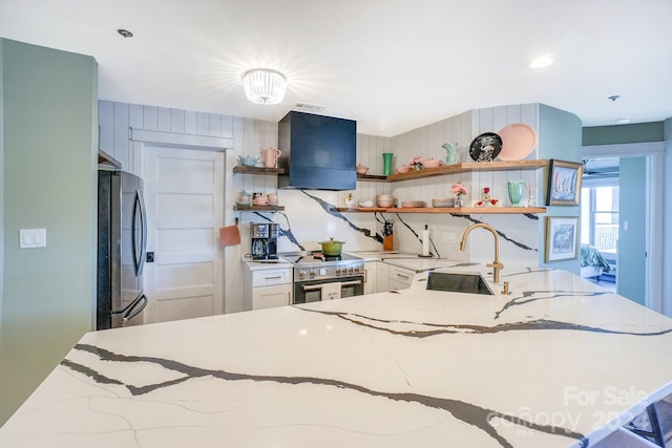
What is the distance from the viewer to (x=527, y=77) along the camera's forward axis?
2189 millimetres

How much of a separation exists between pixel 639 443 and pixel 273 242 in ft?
8.95

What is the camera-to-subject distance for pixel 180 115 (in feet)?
9.48

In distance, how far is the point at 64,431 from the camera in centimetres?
59

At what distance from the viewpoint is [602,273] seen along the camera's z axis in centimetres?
612

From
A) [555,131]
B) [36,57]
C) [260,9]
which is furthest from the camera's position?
[555,131]

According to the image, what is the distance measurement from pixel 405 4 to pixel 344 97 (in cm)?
117

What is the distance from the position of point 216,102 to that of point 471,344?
2717mm

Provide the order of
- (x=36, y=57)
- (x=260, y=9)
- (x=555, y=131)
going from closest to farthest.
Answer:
1. (x=260, y=9)
2. (x=36, y=57)
3. (x=555, y=131)

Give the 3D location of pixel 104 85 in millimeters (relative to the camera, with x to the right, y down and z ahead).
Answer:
(-1776, -1063, 2324)

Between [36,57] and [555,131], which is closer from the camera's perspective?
[36,57]

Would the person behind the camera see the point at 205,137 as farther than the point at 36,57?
Yes

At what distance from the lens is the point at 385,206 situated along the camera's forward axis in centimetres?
370

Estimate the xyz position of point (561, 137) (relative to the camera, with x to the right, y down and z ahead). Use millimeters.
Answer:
(2163, -827, 2910)

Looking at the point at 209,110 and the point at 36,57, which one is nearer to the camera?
the point at 36,57

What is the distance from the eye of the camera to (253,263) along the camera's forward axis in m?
2.81

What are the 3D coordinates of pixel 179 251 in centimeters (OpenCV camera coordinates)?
(-155, 27, 299)

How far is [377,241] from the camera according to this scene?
12.7 feet

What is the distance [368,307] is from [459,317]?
388 mm

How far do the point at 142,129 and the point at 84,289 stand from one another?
5.10 feet

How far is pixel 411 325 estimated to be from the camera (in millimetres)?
1164

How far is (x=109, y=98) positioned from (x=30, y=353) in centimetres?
202

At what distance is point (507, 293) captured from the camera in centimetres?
167
